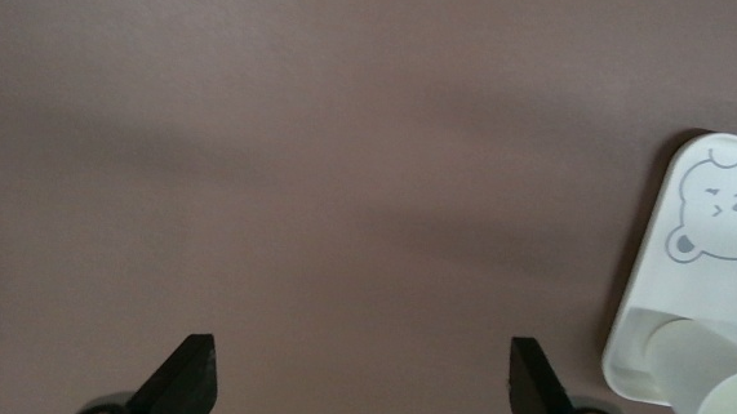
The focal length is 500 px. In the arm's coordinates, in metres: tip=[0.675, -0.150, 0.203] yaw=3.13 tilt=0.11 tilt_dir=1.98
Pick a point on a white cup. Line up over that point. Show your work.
White cup: pixel (720, 388)
Going straight down, the gripper lands at: (367, 207)
Gap right in the image ≈ 0.223 m
Gap up in the image ≈ -0.106 m
Image right, in the arm's axes = (cos(yaw), sin(yaw)) = (cos(3.13), sin(3.13)) = (-1.000, 0.012)
Image up, in the arm's axes = (-sin(yaw), cos(yaw)) = (-0.012, -1.000)
Move = gap right × image right + gap up × image up = 0.223 × (-1.000, 0.012) + (-0.106) × (-0.012, -1.000) = (-0.222, 0.109) m
New position = tip + move = (0.675, -0.150) + (-0.222, 0.109) = (0.453, -0.041) m
Length of the move = √((-0.222)² + 0.109²) = 0.247 m
Lined up already (within 0.02 m)? 0.247 ≥ 0.02, so no
